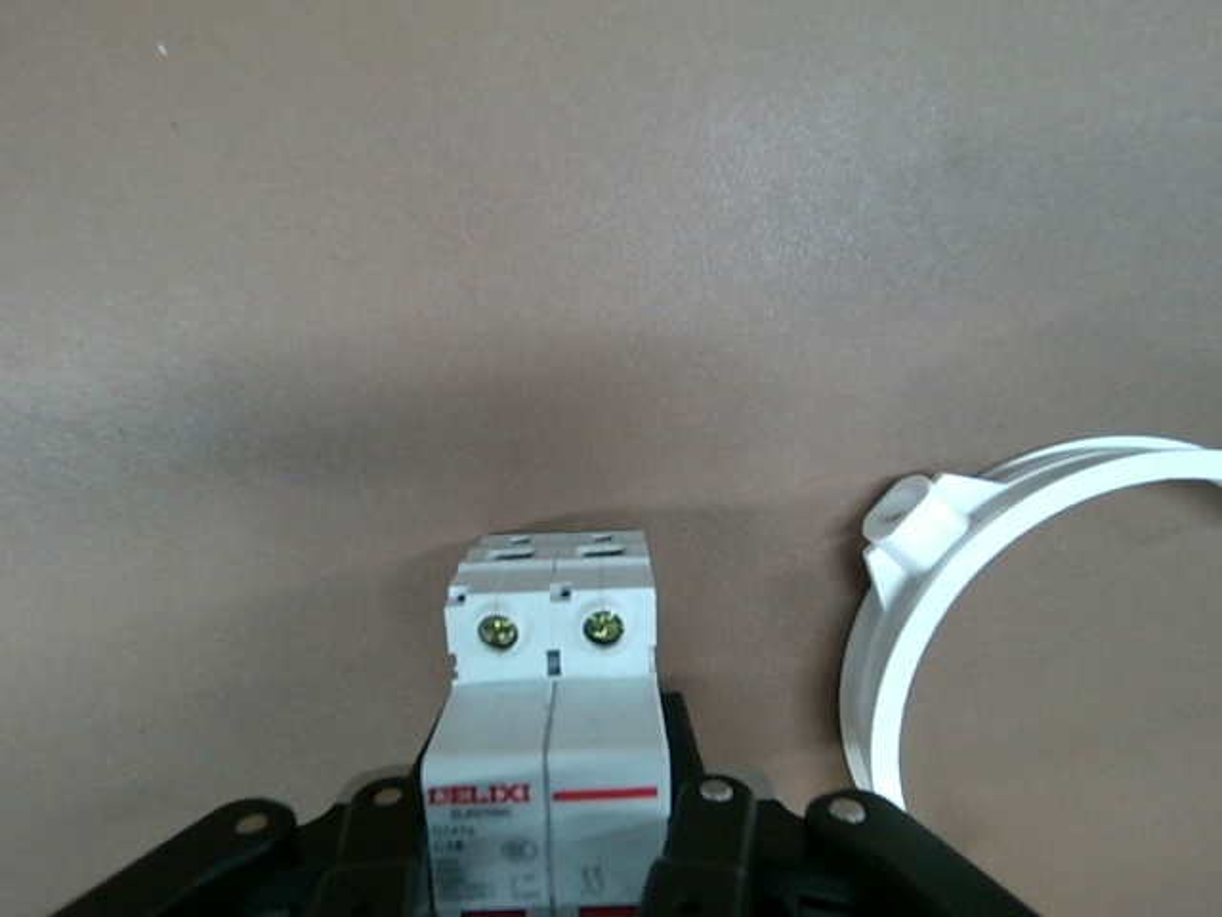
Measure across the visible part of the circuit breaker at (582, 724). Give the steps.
True size: about 3.5 cm
Opposite edges: (438, 724), (663, 724)
Size in the image = 663 - 438 = 225 px
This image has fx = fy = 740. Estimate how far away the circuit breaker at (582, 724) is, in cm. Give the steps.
Distance from the camera = focal length * true size / size in the image = 740 * 3.5 / 225 = 11.5 cm
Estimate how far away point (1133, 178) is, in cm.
15.2
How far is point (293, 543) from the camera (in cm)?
16.2
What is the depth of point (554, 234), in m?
0.151
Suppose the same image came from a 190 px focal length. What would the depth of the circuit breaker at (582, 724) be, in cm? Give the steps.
Distance from the camera = focal length * true size / size in the image = 190 * 3.5 / 225 = 3.0 cm
